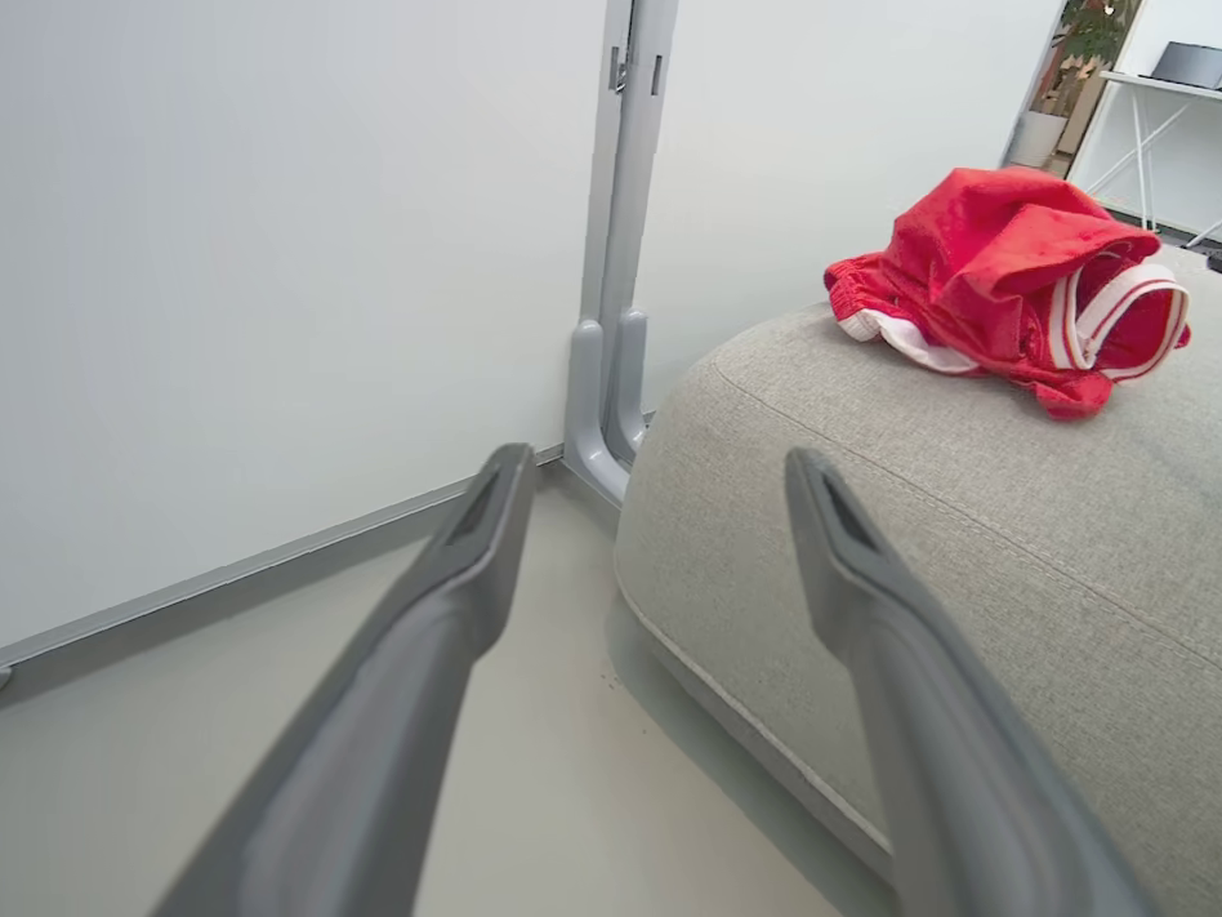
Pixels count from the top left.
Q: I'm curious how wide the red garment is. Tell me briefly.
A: 13 cm or so.
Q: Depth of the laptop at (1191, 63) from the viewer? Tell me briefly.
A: Approximately 272 cm.
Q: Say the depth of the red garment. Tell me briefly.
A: Its depth is about 36 cm.
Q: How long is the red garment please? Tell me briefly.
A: I'd say 18 cm.
